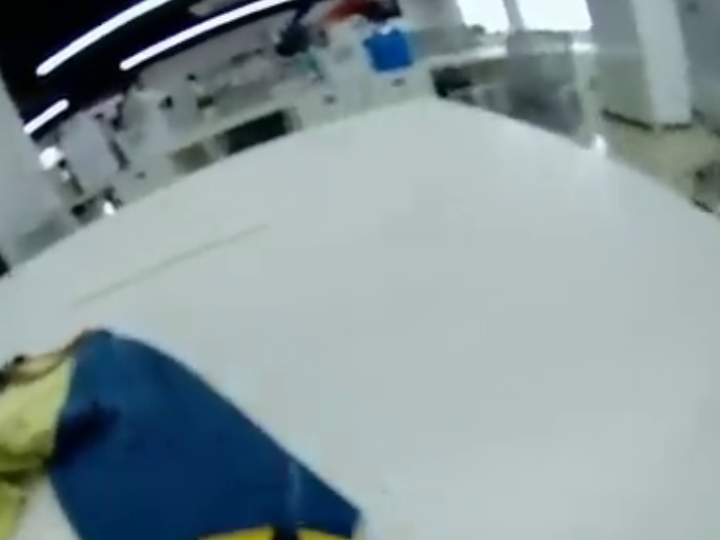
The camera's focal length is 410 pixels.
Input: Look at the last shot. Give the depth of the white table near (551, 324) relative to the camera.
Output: About 0.22 meters.
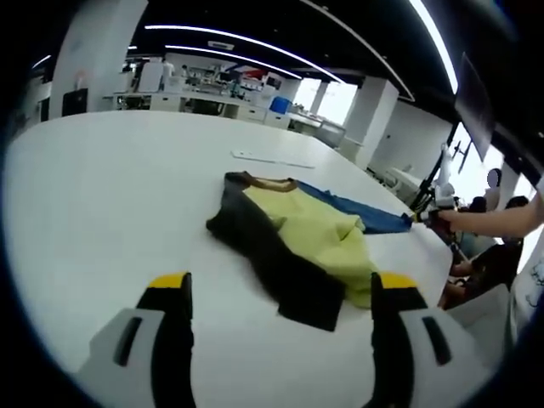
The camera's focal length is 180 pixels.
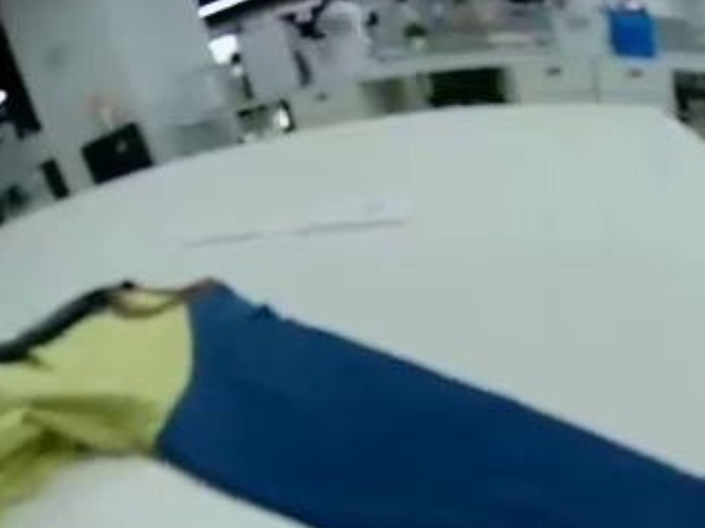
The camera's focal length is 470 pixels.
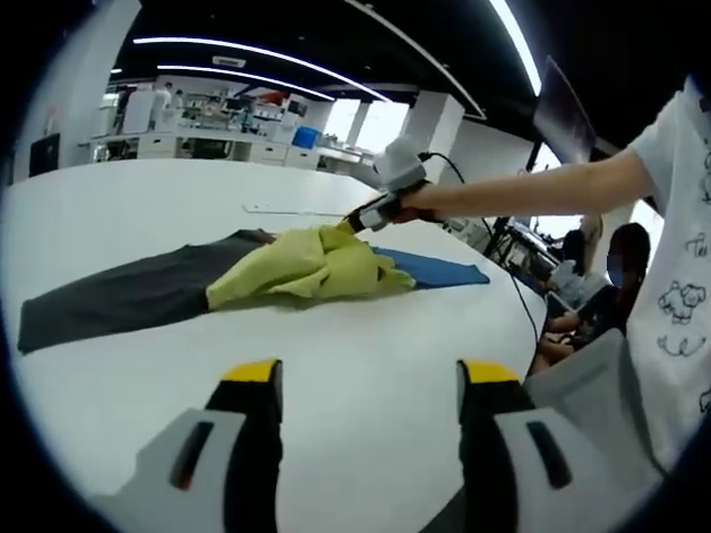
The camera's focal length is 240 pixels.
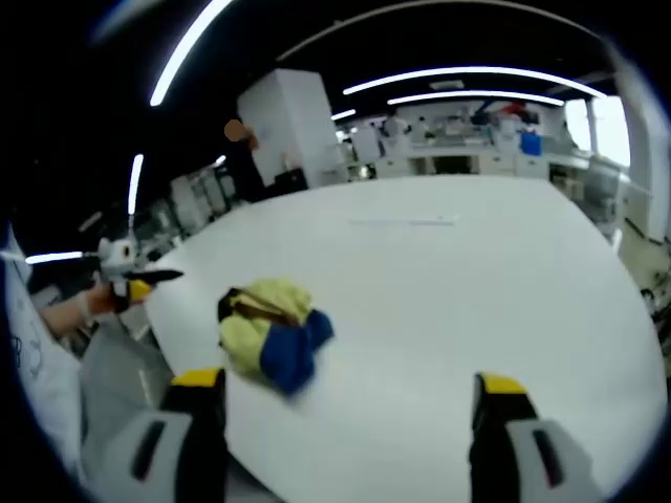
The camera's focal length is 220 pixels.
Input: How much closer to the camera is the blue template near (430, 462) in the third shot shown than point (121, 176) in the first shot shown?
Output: 1.90 meters.
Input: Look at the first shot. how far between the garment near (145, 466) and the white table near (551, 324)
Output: About 0.25 meters.
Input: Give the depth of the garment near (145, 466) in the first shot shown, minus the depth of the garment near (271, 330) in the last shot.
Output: -0.07 meters.
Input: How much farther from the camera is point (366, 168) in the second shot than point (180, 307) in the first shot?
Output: 4.62 meters.
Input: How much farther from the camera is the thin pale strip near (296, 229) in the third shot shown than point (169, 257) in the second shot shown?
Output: 0.36 meters.
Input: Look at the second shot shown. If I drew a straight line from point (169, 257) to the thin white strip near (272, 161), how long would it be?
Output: About 0.43 meters.
